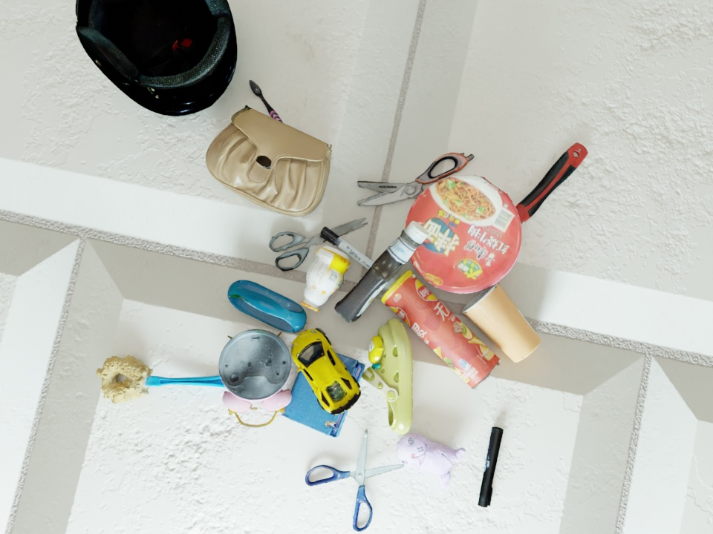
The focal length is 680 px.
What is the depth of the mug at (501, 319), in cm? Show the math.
Edge pixels: (477, 294), (534, 351)
Physical span across the line of sight ≈ 13.4 cm
Span in the image = √((534 − 477)² + (351 − 294)²) = 81 px
Distance = focal length × physical span ÷ span in the image = 680 × 13.4 ÷ 81 = 112.5 cm
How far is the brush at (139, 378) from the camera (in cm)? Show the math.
Edge pixels: (102, 393), (219, 376)
Physical span across the line of sight ≈ 20.2 cm
Span in the image = √((219 − 102)² + (393 − 376)²) = 118 px
Distance = focal length × physical span ÷ span in the image = 680 × 20.2 ÷ 118 = 116.4 cm
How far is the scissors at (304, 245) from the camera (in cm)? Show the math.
Edge pixels: (269, 241), (365, 225)
Physical span across the line of sight ≈ 17.0 cm
Span in the image = √((365 − 269)² + (241 − 225)²) = 97 px
Distance = focal length × physical span ÷ span in the image = 680 × 17.0 ÷ 97 = 119.2 cm
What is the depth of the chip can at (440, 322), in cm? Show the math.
Edge pixels: (393, 283), (487, 376)
Physical span across the line of sight ≈ 22.0 cm
Span in the image = √((487 − 393)² + (376 − 283)²) = 132 px
Distance = focal length × physical span ÷ span in the image = 680 × 22.0 ÷ 132 = 113.3 cm
